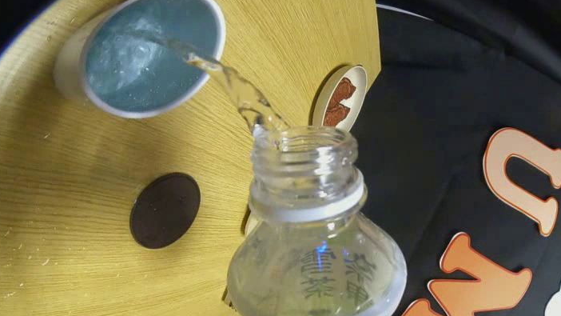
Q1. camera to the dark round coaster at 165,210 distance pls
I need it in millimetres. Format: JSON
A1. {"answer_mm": 272}

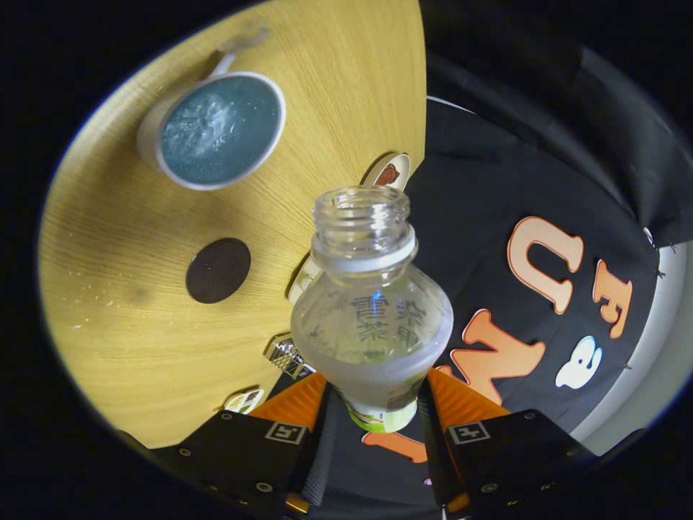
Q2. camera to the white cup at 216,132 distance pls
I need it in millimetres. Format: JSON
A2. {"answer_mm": 138}

